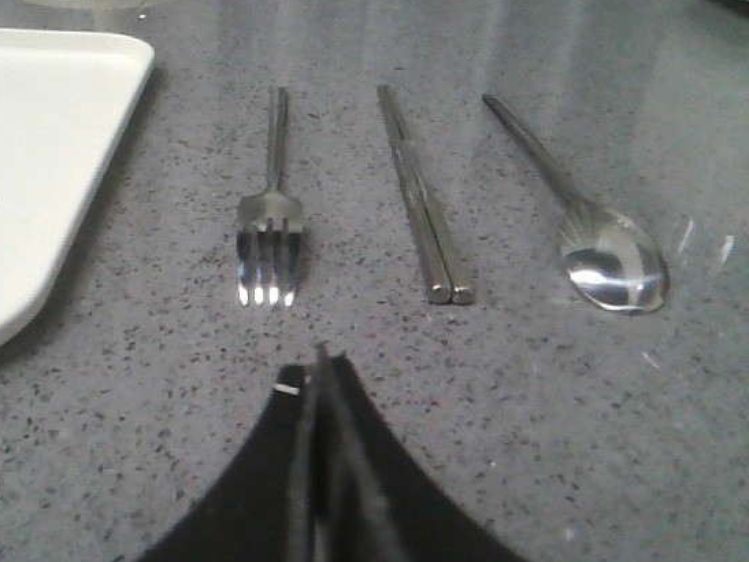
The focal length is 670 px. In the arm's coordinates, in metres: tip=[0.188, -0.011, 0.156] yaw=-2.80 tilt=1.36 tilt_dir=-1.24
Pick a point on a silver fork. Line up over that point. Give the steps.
Silver fork: at (271, 210)
Spot straight below the gripper: below the image
Offset right in the image ≈ -0.016 m
Offset up in the image ≈ 0.128 m
Image right, in the arm's axes = (cos(yaw), sin(yaw)) = (cos(-2.80), sin(-2.80)) = (-0.942, -0.335)
Image up, in the arm's axes = (-sin(yaw), cos(yaw)) = (0.335, -0.942)
Move = offset right × image right + offset up × image up = -0.016 × (-0.942, -0.335) + 0.128 × (0.335, -0.942) = (0.058, -0.115) m
Target = tip + move = (0.188, -0.011) + (0.058, -0.115) = (0.246, -0.126) m
Length of the move = √(0.058² + (-0.115)²) = 0.129 m
Already lined up (within 0.02 m)? 0.129 ≥ 0.02, so no
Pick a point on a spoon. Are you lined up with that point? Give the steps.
Spoon: at (585, 220)
Spot straight below the gripper: below the image
Offset right in the image ≈ 0.107 m
Offset up in the image ≈ 0.147 m
Image right, in the arm's axes = (cos(yaw), sin(yaw)) = (cos(-2.80), sin(-2.80)) = (-0.942, -0.335)
Image up, in the arm's axes = (-sin(yaw), cos(yaw)) = (0.335, -0.942)
Move = offset right × image right + offset up × image up = 0.107 × (-0.942, -0.335) + 0.147 × (0.335, -0.942) = (-0.052, -0.174) m
Target = tip + move = (0.188, -0.011) + (-0.052, -0.174) = (0.136, -0.185) m
Length of the move = √((-0.052)² + (-0.174)²) = 0.182 m
Lined up (within 0.02 m)? 0.182 ≥ 0.02, so no
